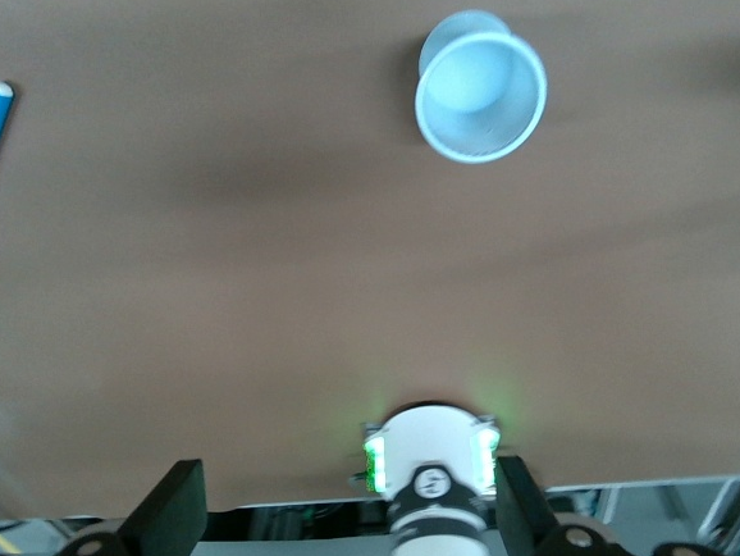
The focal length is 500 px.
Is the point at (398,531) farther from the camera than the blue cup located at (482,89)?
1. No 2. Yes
2
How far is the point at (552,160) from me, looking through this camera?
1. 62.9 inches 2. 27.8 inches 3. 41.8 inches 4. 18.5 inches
4
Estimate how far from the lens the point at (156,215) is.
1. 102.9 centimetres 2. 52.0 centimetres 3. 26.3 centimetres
2
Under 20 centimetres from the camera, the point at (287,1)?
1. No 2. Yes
1
